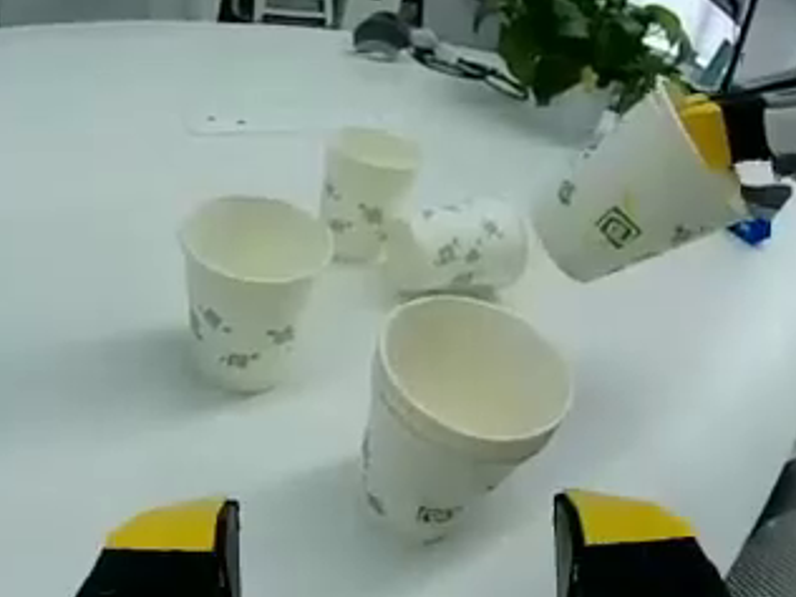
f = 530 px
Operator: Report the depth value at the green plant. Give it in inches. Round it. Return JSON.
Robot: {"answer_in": 29}
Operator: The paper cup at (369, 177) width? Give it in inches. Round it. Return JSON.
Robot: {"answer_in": 2}
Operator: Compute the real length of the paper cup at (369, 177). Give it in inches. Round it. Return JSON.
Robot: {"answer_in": 4}
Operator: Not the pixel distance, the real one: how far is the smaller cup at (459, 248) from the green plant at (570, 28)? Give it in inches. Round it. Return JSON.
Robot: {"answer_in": 22}
